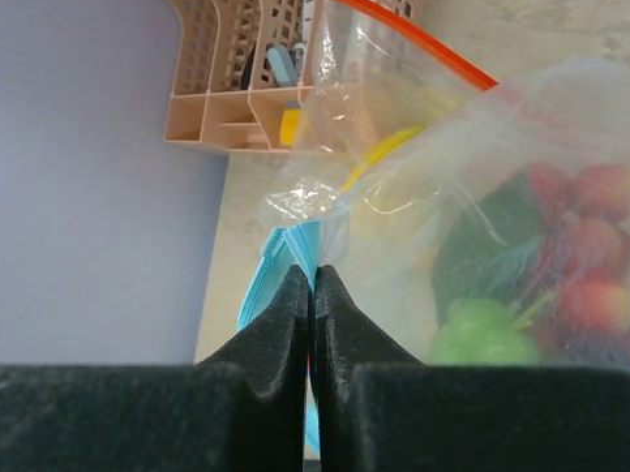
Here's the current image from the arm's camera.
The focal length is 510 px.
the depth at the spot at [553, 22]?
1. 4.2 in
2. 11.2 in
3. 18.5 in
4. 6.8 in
3
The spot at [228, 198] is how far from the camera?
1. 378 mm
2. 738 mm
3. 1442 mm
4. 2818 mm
2
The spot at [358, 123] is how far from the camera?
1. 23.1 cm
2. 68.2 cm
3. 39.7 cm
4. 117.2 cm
3
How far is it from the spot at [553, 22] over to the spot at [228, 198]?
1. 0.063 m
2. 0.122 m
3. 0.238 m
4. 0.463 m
4
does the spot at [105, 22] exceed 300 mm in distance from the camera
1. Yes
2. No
1
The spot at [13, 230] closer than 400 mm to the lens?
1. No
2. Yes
1
